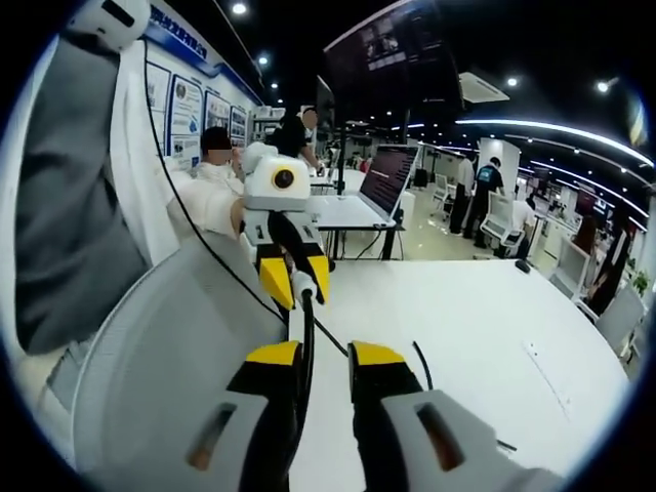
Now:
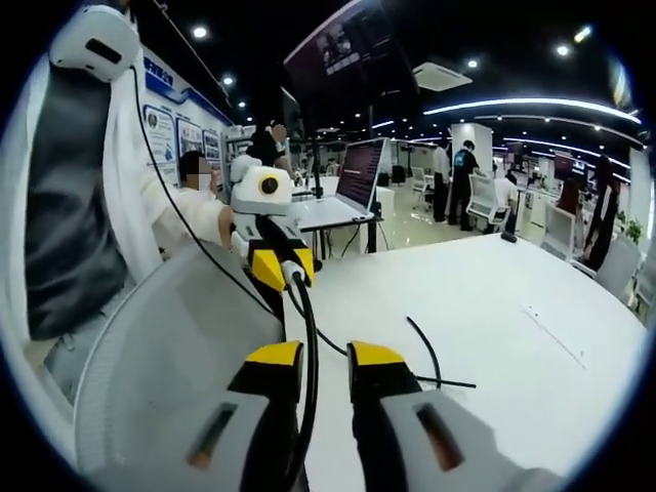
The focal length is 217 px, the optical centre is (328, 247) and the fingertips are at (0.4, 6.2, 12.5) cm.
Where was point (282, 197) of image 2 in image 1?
[298, 192]
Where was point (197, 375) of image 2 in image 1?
[195, 379]
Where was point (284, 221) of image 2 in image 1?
[300, 219]
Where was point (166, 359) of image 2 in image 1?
[165, 360]
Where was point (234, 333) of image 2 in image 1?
[236, 338]
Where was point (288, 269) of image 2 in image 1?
[298, 284]
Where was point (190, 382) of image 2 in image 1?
[187, 385]
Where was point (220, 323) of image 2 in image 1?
[224, 324]
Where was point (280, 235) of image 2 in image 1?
[294, 236]
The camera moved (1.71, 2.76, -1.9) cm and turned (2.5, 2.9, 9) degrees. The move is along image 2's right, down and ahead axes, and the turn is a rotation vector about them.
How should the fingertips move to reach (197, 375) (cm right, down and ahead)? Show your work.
In image 1: (195, 379)
Lens distortion: too large to triangulate
Depth by eye ≈ 18.3 cm
Right of the camera ≈ -15.1 cm
Down from the camera ≈ 14.9 cm
Offset = (right, down, depth) − fingertips = (-15.1, 14.9, 18.3) − (0.4, 6.2, 12.5) = (-15.5, 8.7, 5.8) cm
Between the fingers? no
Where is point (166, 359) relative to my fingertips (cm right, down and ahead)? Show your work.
In image 1: (165, 360)
Lens distortion: too large to triangulate
Depth by eye ≈ 15.7 cm
Right of the camera ≈ -17.1 cm
Down from the camera ≈ 11.9 cm
Offset = (right, down, depth) − fingertips = (-17.1, 11.9, 15.7) − (0.4, 6.2, 12.5) = (-17.5, 5.7, 3.2) cm
Between the fingers? no
